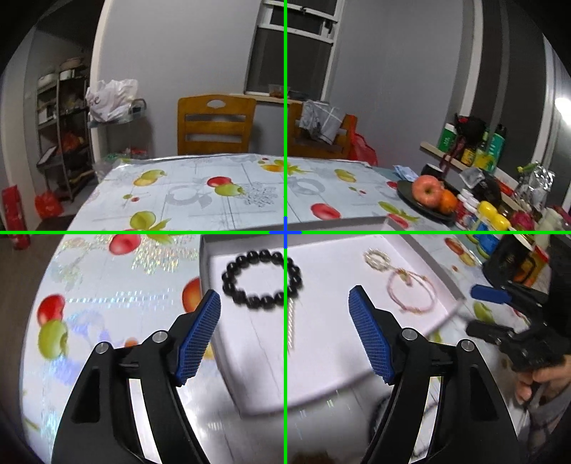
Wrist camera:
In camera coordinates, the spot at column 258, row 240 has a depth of 267 mm.
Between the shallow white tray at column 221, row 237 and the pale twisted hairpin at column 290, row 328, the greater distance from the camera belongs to the shallow white tray.
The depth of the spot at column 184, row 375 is 62 mm.
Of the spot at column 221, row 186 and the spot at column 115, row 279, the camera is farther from the spot at column 221, row 186.
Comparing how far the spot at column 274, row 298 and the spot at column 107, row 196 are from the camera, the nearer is the spot at column 274, row 298.
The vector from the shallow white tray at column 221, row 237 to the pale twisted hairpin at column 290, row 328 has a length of 127 mm.
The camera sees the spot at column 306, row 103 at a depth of 1061 mm.
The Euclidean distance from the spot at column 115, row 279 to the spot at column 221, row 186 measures 268 mm.
